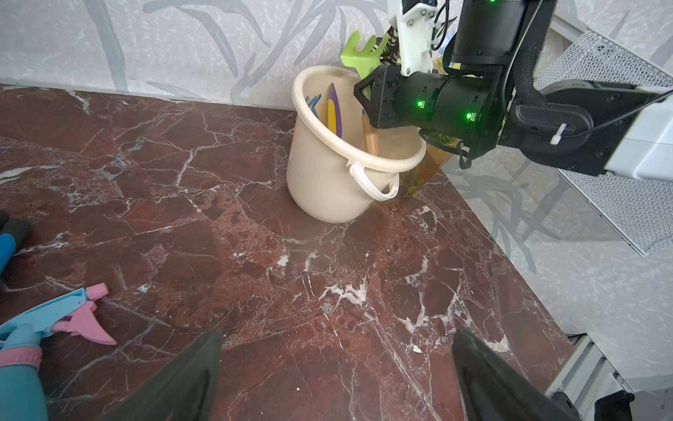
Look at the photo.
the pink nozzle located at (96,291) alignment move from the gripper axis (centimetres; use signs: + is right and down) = [-26, 10]
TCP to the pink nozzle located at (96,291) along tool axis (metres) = 0.13
